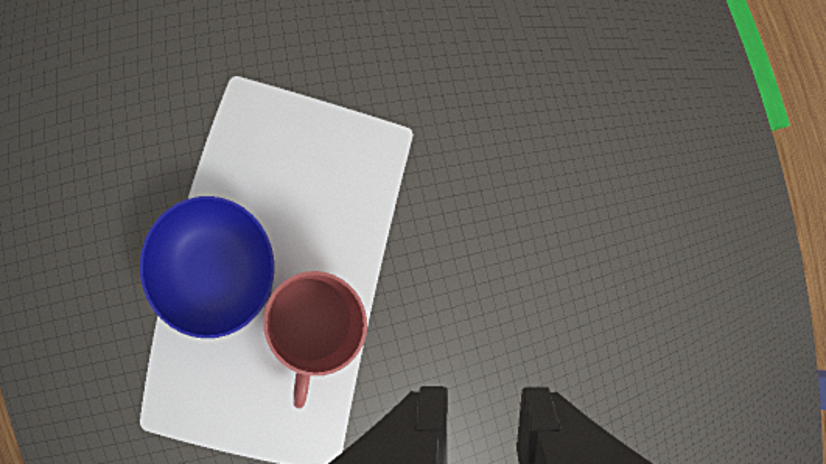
* **the mug horizontal side vs hand:** Left.
* **the bowl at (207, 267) L-R distance from jaws:** 25 cm to the left.
* **pixel (302, 449) above/below tool axis (wrist cam):** 25 cm down.
